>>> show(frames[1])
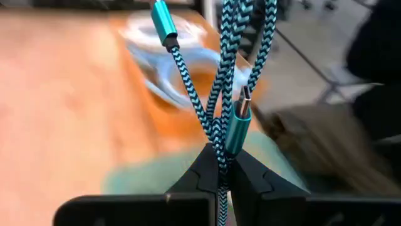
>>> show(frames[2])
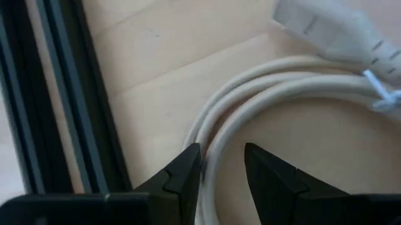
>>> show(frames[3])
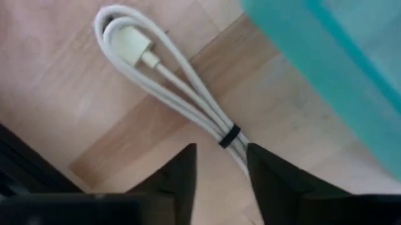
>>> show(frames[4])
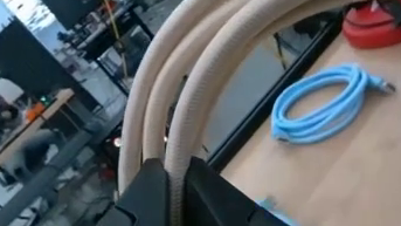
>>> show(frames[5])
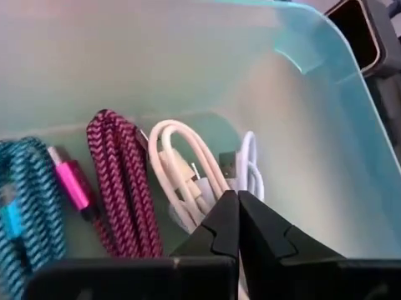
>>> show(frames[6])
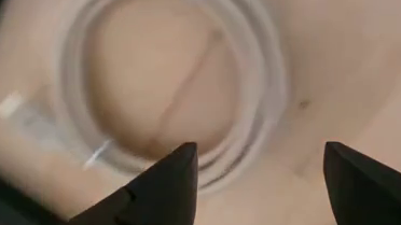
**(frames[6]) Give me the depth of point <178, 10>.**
Approximately 7.2 inches.

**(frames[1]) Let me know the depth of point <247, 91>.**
Roughly 3.2 inches.

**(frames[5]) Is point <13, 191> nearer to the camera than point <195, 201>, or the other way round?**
The closer one is point <13, 191>.

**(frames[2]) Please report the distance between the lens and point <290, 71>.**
That's 3.9 inches.

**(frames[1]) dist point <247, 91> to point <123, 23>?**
About 20.1 inches apart.

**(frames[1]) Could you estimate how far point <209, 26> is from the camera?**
16.8 inches from the camera.

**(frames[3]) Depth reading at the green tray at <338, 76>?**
4.4 inches from the camera.

